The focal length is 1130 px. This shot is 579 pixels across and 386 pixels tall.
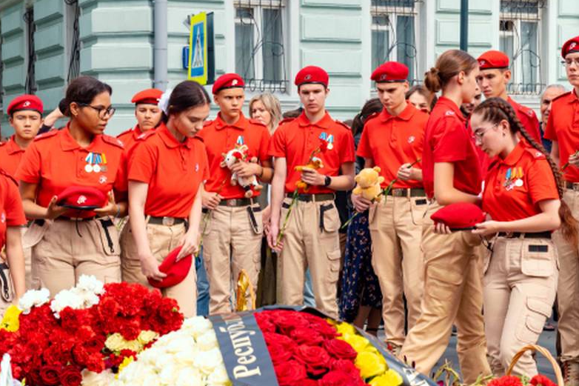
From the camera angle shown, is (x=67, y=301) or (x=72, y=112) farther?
(x=72, y=112)

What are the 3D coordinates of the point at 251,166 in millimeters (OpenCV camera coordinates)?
(-335, -234, 10033)

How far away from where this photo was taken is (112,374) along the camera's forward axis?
3876mm

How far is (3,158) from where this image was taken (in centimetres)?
994

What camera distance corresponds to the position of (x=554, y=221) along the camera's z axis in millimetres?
6348

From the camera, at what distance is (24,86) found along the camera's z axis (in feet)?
69.5

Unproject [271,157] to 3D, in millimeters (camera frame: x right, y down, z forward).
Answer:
(-167, -329, 10554)

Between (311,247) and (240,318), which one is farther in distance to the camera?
(311,247)

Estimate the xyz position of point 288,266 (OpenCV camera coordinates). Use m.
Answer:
(-0.01, 0.66, 10.20)

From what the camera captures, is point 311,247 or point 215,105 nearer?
point 311,247

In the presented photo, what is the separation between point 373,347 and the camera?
2891 millimetres

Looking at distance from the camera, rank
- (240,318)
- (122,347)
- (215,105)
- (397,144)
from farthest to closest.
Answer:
(215,105) → (397,144) → (122,347) → (240,318)

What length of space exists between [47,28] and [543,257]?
14560 mm

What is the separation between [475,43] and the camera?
1856cm

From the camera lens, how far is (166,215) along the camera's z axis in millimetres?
7752

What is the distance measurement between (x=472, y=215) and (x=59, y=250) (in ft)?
8.74

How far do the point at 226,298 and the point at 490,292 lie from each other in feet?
12.6

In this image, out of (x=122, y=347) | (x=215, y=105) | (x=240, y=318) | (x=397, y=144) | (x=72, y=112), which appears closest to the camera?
(x=240, y=318)

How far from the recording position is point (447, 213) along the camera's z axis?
659 centimetres

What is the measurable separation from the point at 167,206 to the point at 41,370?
12.9 feet

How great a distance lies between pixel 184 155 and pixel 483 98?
3.54 m

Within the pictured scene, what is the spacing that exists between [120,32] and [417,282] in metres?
8.93

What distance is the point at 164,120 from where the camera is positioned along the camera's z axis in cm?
770
